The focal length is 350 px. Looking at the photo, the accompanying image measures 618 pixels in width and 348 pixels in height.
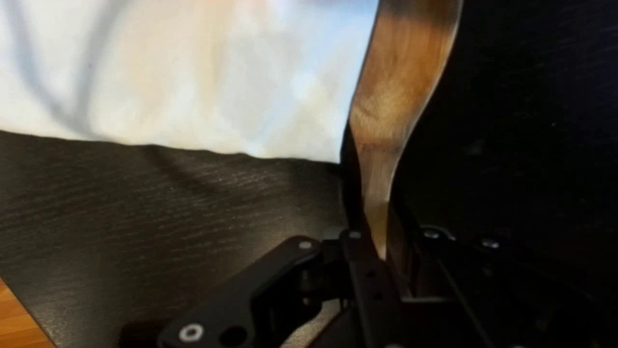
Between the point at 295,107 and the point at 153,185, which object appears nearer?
the point at 295,107

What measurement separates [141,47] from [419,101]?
104 mm

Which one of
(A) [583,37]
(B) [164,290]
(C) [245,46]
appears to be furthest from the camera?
(B) [164,290]

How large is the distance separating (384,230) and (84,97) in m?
0.13

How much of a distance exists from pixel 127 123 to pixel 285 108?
0.187 feet

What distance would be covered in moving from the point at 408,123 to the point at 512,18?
0.05 m

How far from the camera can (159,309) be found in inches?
7.68

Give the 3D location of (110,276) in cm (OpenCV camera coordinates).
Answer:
(-10.6, 5.3, 18.7)

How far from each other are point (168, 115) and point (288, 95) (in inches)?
1.69

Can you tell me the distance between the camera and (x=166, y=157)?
160mm

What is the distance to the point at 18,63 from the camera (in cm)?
12.0

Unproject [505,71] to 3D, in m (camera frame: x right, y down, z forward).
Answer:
(0.079, -0.042, 0.144)

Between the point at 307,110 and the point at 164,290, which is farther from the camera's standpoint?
the point at 164,290

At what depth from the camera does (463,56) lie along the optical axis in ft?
0.46

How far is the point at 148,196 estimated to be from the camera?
168 millimetres

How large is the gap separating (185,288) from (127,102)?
0.354 feet

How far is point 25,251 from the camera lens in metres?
0.18

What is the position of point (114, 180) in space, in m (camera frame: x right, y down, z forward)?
(-0.091, 0.002, 0.164)

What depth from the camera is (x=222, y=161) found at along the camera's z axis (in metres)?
0.16

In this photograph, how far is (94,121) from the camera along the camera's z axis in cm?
12.7

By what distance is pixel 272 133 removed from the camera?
130mm

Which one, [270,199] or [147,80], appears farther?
[270,199]

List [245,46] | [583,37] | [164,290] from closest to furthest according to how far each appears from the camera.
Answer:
[245,46] < [583,37] < [164,290]
